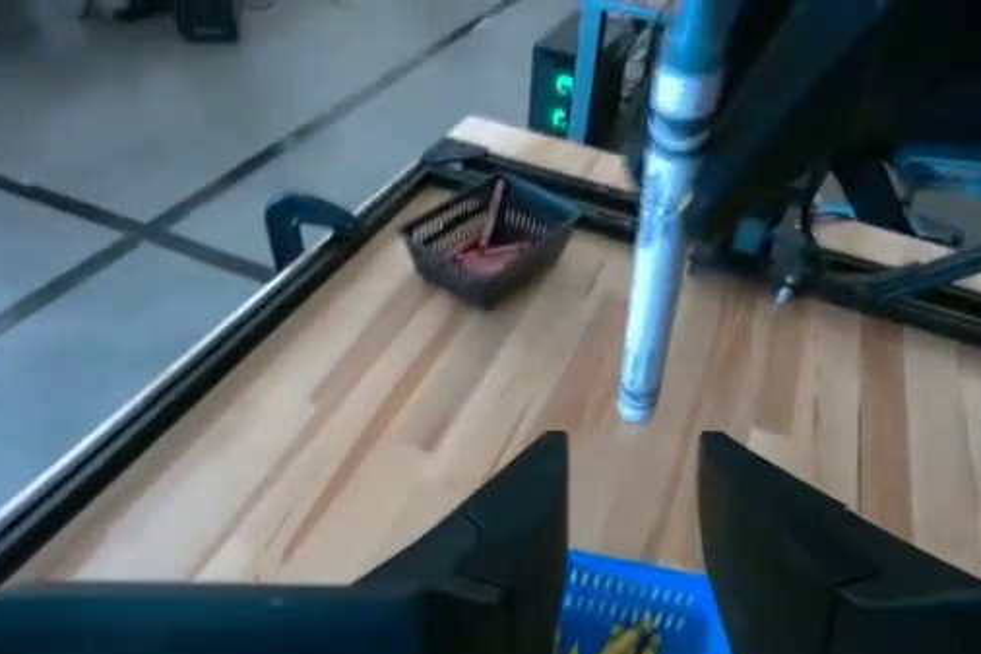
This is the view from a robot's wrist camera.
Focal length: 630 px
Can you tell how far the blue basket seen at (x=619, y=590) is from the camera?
377 mm

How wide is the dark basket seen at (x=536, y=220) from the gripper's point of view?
162 mm

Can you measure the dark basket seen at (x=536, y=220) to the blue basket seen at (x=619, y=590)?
411 mm

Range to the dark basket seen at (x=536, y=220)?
666 mm

